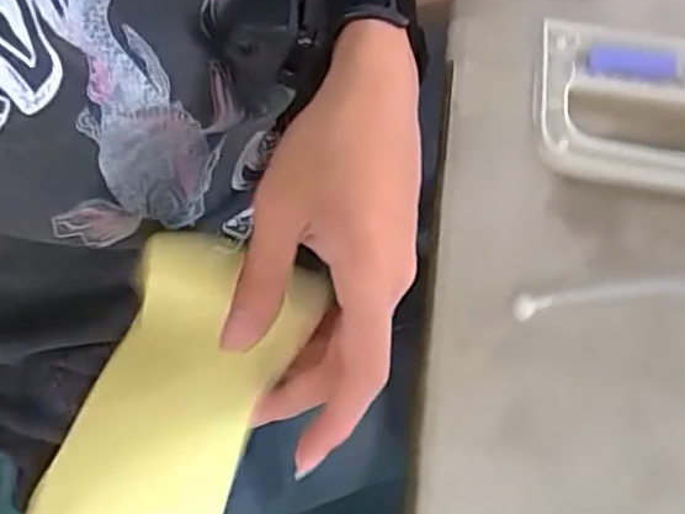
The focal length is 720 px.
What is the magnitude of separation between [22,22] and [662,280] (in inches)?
13.48

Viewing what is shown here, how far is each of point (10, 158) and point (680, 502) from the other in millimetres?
364

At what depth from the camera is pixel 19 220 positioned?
281mm

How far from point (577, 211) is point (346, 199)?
0.192m

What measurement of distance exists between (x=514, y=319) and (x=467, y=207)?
70 millimetres

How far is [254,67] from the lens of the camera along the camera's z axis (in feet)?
1.099

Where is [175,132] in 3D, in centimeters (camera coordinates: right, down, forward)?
(-7.5, -5.7, 32.9)

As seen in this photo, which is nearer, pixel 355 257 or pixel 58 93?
pixel 58 93

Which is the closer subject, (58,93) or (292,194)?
(58,93)

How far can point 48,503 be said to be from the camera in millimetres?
358

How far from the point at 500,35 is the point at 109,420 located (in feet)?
1.038

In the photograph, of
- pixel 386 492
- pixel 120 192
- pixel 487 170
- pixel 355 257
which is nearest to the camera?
pixel 355 257

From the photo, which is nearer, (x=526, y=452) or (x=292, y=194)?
(x=292, y=194)

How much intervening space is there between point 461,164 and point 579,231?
0.079 metres

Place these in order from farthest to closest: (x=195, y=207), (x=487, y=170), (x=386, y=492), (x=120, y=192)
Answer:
1. (x=386, y=492)
2. (x=487, y=170)
3. (x=195, y=207)
4. (x=120, y=192)

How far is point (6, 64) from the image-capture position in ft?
0.732

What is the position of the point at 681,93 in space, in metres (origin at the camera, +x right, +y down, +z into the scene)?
(0.196, -0.095, 0.405)

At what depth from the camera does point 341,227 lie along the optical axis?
11.07 inches

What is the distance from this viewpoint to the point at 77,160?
0.288 metres

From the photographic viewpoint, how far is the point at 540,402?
0.394m

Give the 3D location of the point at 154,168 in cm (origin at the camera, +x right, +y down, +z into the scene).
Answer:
(-8.8, -4.2, 34.1)

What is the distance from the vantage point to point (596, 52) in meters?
0.410

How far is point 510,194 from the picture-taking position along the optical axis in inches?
16.57
